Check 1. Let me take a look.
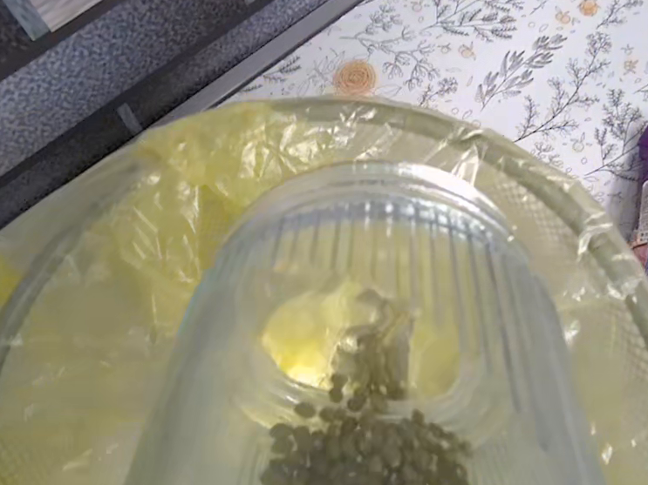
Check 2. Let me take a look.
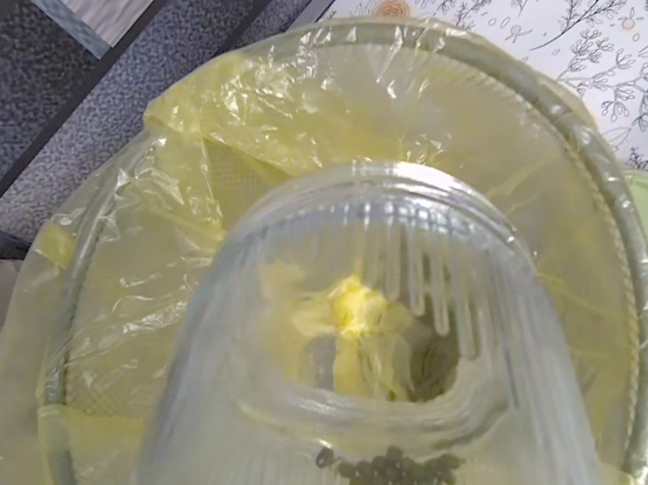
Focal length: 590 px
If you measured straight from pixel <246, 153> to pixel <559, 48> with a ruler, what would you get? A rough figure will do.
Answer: 14 in
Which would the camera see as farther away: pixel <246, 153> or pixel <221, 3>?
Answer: pixel <221, 3>
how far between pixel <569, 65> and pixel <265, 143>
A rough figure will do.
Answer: 14 in
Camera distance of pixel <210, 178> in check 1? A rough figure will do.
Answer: 8 in
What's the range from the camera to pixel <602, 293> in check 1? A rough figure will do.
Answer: 8 in
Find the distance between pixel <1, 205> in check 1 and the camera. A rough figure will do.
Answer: 21 in
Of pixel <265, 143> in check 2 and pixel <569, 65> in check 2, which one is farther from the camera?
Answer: pixel <569, 65> in check 2
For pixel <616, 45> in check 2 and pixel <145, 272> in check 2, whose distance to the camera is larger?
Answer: pixel <616, 45> in check 2
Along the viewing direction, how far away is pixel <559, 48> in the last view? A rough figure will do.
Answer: 20 in
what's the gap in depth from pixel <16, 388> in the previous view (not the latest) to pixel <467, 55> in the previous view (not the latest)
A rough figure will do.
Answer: 14 in
